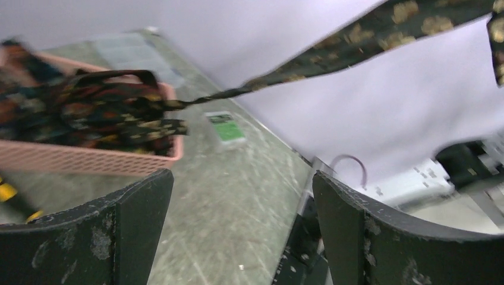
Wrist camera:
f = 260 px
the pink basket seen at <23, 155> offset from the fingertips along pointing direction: 14.2 centimeters.
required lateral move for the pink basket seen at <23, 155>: Left.
